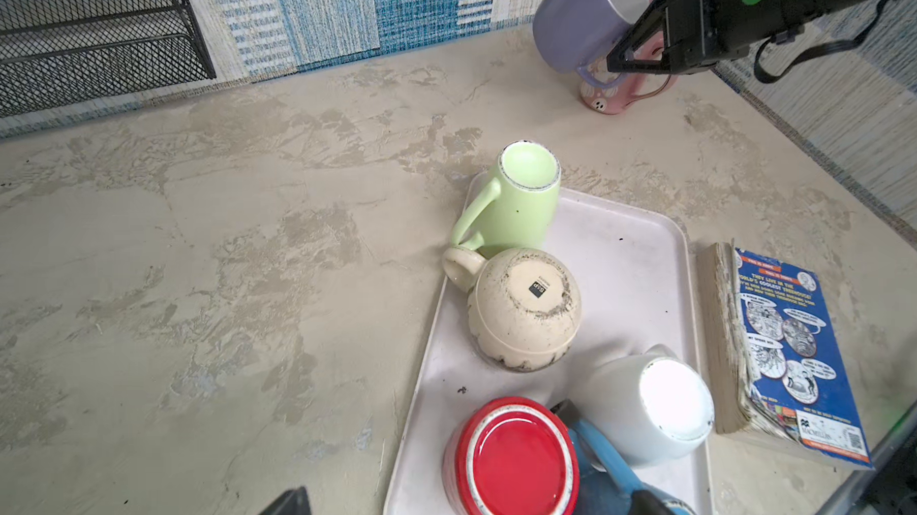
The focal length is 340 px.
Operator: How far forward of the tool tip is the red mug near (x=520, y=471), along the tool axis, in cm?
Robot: 8.1 cm
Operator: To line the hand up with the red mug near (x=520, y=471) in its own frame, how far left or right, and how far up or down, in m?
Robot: 0.035 m right, then 0.112 m down
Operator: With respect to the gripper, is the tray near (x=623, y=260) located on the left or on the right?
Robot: right
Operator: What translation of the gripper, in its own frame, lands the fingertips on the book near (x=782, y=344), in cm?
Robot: 32.1 cm right, then 12.1 cm down, then 21.6 cm forward
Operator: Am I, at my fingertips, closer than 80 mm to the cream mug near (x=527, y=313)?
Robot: no
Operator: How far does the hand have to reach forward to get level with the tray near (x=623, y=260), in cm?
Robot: 30.6 cm
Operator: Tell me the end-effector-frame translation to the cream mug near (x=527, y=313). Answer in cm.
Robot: 4.8 cm right, then 5.0 cm down, then 15.9 cm forward
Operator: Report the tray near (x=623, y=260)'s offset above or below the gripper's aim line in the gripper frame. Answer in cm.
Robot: 7.3 cm down
